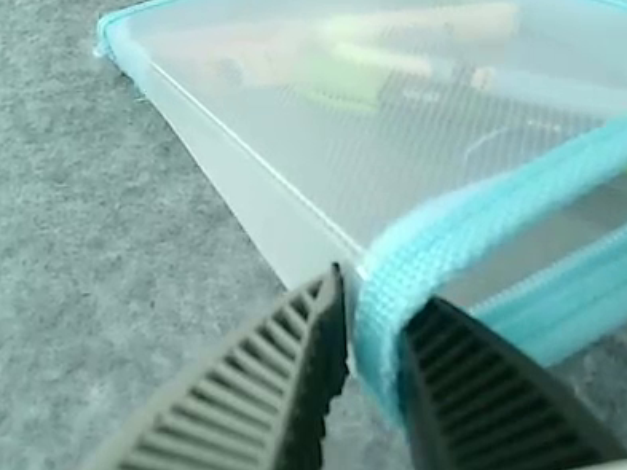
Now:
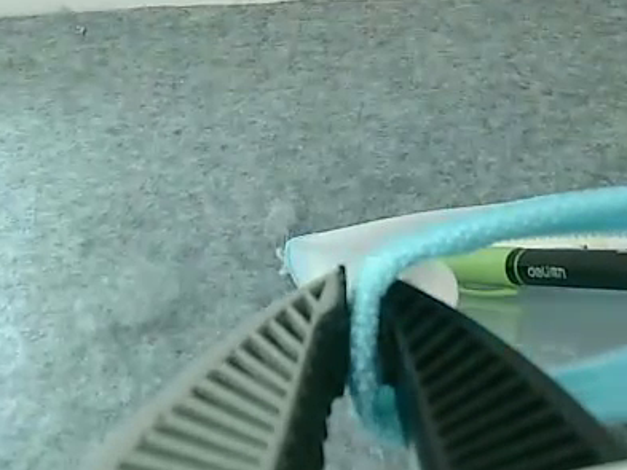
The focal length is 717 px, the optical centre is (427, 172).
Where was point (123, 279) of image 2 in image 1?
out of view
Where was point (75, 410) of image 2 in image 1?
out of view
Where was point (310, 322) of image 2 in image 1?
on the gripper
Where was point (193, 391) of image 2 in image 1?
on the gripper
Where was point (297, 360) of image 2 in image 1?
on the gripper
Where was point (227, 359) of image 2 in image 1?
on the gripper
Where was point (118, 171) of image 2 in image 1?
out of view
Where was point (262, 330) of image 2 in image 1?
on the gripper
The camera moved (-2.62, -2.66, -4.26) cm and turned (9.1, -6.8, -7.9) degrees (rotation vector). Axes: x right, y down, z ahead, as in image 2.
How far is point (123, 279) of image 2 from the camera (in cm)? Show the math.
Match in image 1: out of view, so can't triangulate
Depth by eye ≈ 29.9 cm
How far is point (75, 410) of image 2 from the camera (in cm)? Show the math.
Match in image 1: out of view, so can't triangulate
Depth by eye ≈ 26.3 cm
